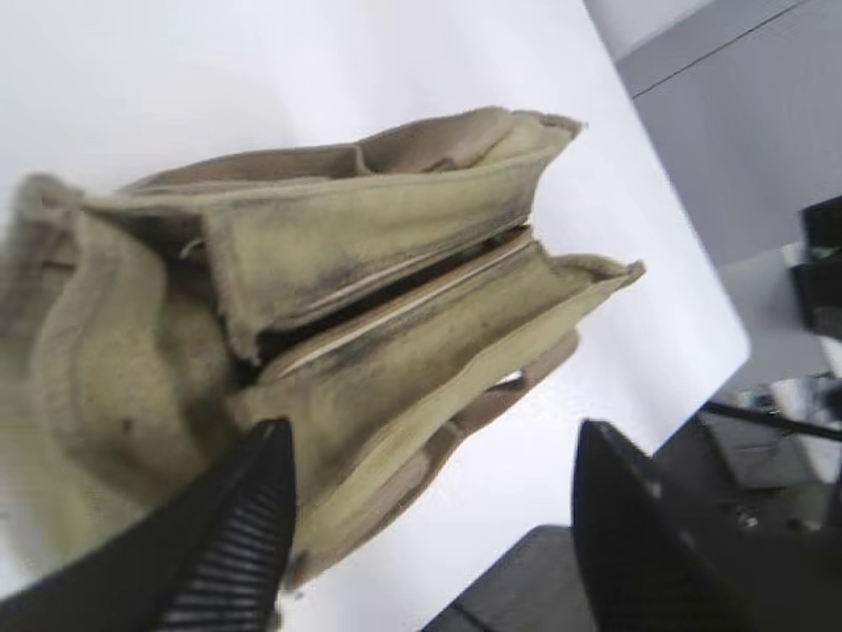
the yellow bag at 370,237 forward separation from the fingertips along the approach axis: 0.088 meters
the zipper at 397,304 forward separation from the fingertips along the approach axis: 0.093 meters
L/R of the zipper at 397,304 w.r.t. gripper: Left
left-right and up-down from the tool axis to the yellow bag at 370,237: Left 0.019 meters; up 0.022 meters
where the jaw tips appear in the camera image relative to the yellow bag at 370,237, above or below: Below
